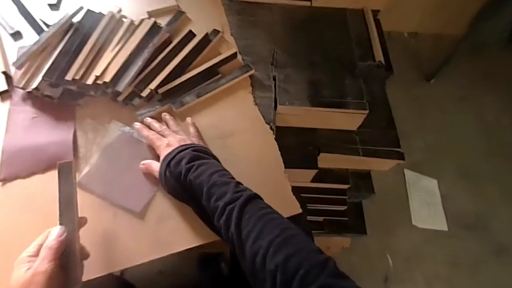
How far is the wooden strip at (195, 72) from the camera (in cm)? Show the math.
Endpoints: (157, 92), (236, 50)
True size ≈ 17.3 cm
Size in pixels = √((236 − 157)² + (92 − 50)²) = 89 px
Focal length ≈ 270 px
Distance from the camera = focal length × true size / size in pixels = 270 × 17.3 / 89 = 52.5 cm
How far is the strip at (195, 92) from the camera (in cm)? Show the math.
Endpoints: (137, 120), (253, 69)
True size ≈ 23.6 cm
Size in pixels = √((253 − 137)² + (120 − 69)²) = 127 px
Distance from the camera = focal length × true size / size in pixels = 270 × 23.6 / 127 = 50.2 cm
